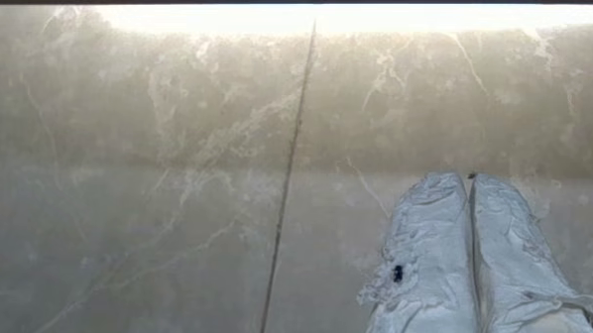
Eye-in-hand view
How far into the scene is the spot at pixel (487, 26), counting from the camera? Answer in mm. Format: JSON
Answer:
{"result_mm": 708}
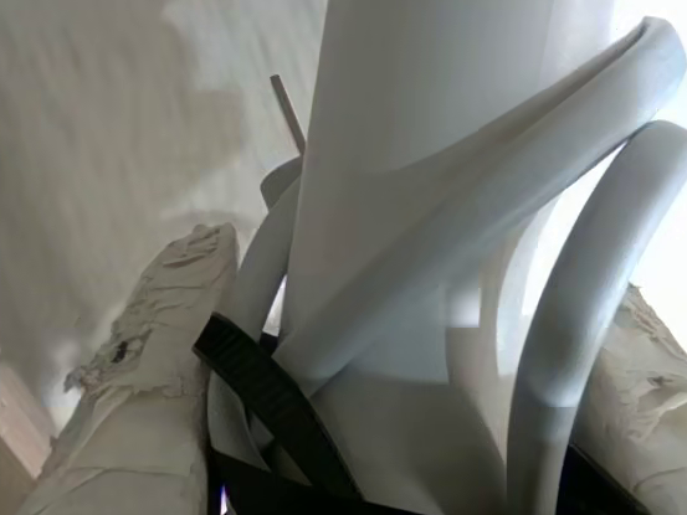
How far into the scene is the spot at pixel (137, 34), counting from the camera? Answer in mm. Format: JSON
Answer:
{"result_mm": 688}
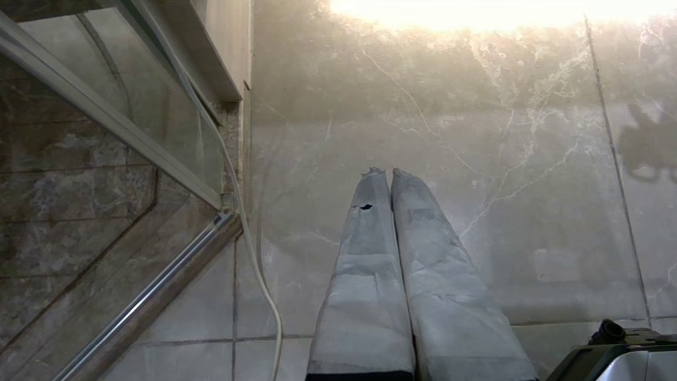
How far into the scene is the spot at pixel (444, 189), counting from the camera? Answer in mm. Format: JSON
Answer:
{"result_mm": 617}
